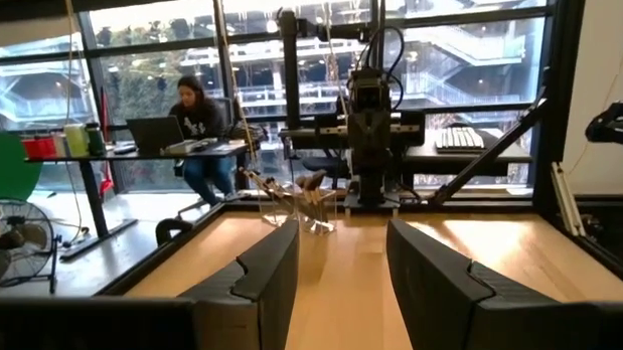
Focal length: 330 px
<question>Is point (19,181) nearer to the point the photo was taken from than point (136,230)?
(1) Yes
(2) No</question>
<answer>1</answer>
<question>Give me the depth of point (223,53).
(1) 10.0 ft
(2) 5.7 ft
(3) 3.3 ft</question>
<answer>1</answer>
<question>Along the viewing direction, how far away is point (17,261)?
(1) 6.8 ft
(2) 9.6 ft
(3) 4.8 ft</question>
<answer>1</answer>
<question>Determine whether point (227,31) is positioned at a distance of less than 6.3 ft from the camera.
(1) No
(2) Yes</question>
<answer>1</answer>
